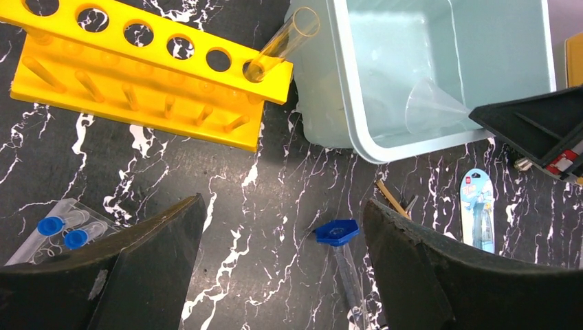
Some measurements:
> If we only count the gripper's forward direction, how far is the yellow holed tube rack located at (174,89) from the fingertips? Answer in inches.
7.1 inches
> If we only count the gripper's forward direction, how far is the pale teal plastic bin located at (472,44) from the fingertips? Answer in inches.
12.2 inches
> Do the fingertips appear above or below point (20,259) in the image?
Above
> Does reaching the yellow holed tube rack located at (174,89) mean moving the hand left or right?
Left
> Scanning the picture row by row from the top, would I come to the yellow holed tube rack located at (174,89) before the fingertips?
Yes
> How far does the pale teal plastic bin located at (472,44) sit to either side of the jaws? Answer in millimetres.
Right: 261 millimetres
